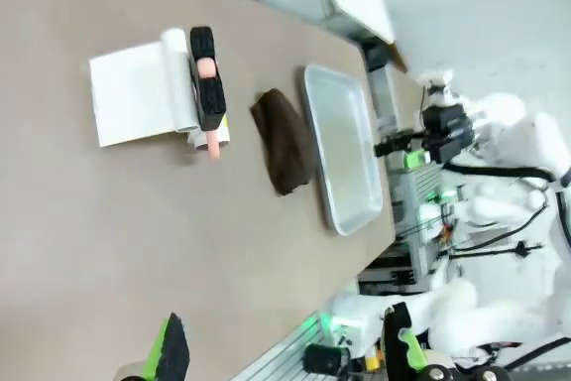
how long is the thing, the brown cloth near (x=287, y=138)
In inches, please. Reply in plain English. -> Based on the photo, the length of the brown cloth near (x=287, y=138) is estimated at 6.4 in.
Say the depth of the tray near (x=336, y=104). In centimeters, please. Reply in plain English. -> Along the camera's viewing axis, the tray near (x=336, y=104) is 81.7 cm out.
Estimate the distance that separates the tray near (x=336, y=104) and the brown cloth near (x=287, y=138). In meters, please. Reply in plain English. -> Straight-line distance, the tray near (x=336, y=104) to the brown cloth near (x=287, y=138): 0.306 m.
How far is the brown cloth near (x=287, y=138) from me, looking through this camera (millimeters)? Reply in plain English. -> In camera coordinates, the brown cloth near (x=287, y=138) has a depth of 578 mm.
